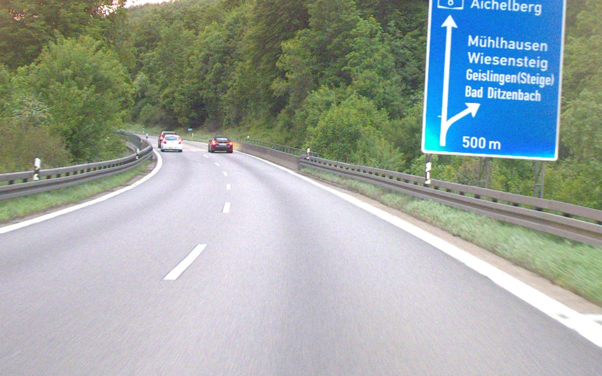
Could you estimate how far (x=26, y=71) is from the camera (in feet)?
254

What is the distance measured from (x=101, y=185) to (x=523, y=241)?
84.9 ft

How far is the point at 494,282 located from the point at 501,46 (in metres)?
29.2

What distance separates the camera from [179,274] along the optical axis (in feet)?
55.6

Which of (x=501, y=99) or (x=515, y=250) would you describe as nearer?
(x=515, y=250)

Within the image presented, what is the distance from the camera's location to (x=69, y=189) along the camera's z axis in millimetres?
39822

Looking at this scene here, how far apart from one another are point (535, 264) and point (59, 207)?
58.6 ft

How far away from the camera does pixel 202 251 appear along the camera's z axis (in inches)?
818

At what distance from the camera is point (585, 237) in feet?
63.8

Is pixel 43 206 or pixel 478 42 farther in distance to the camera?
pixel 478 42

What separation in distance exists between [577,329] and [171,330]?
11.8ft

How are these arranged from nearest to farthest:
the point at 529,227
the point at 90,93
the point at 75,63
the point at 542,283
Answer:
the point at 542,283 < the point at 529,227 < the point at 90,93 < the point at 75,63

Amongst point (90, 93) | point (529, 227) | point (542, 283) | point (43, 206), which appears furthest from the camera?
point (90, 93)

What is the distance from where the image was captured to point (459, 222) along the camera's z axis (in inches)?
1099

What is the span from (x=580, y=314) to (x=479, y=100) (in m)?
31.8

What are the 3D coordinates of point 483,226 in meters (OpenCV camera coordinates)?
(3.30, 0.70, 24.78)

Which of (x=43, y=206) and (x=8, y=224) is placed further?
(x=43, y=206)

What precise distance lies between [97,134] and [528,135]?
30.8m

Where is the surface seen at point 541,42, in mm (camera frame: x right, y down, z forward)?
(7891, -4755, 44860)

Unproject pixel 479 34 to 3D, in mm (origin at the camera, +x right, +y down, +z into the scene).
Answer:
(5844, -5015, 44744)

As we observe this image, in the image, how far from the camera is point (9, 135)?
4542 cm

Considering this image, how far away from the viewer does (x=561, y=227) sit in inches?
831

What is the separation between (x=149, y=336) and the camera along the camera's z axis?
1148 cm
